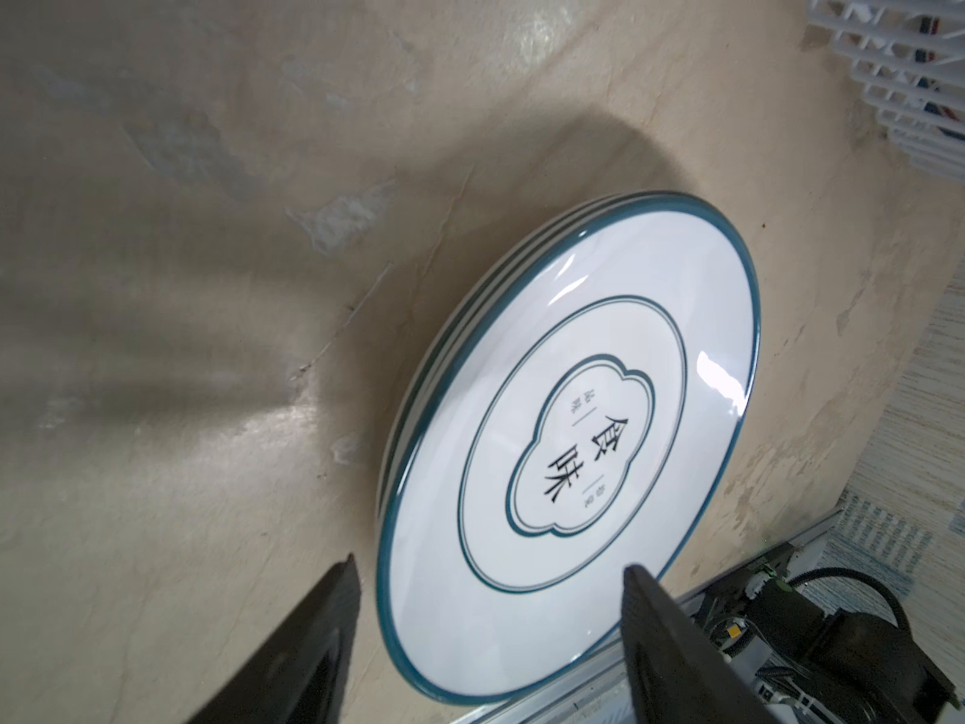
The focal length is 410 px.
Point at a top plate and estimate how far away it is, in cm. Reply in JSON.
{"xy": [562, 456], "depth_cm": 17.4}
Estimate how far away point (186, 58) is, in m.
0.09
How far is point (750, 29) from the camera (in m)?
0.17
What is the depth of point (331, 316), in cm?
12.0
